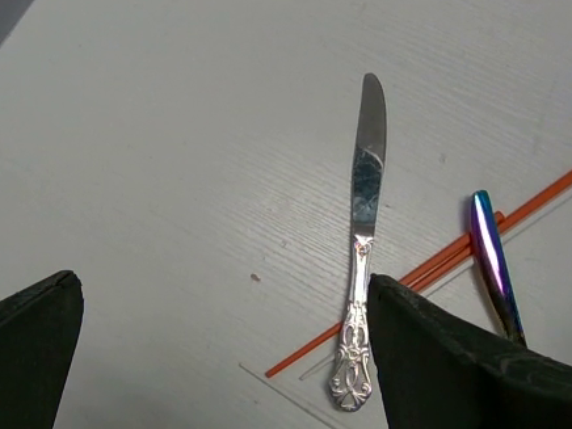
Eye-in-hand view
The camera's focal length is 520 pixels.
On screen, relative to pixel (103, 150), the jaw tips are lower.
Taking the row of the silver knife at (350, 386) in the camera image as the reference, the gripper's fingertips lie above it.
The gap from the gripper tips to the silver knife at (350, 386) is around 20.5 cm.
